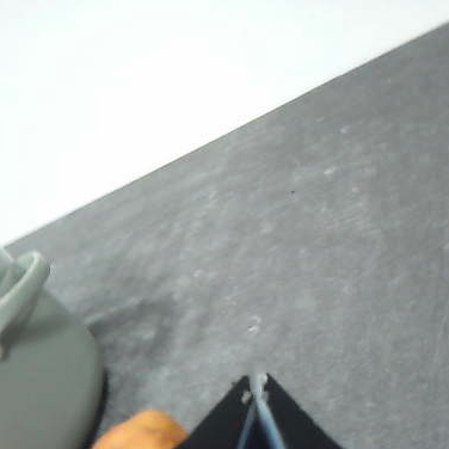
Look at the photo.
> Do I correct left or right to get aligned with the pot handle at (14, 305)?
The answer is left.
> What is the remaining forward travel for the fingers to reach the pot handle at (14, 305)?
16.1 cm.
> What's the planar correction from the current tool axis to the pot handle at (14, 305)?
Move the gripper 13.4 cm to the left and 4.7 cm down.
